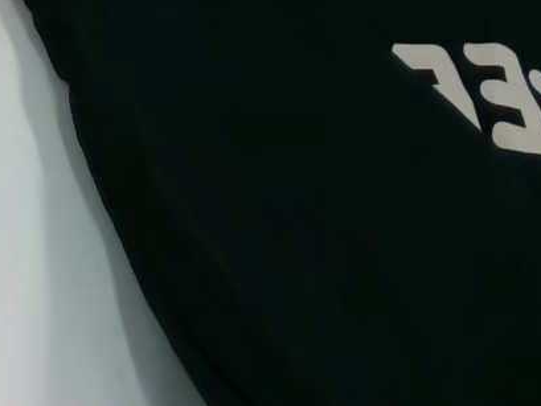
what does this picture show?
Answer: a close-up of a big black item with some pale lettering cut off at the right, next to a smooth whitish surface on the left.
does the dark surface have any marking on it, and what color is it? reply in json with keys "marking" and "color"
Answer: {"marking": "partly visible lettering", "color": "white"}
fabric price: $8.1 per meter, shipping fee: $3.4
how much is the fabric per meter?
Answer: $8.1 per meter
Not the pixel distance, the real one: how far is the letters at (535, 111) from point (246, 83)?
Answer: around 143 mm
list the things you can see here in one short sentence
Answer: there's a black item with white lettering and a pale surface beside it.
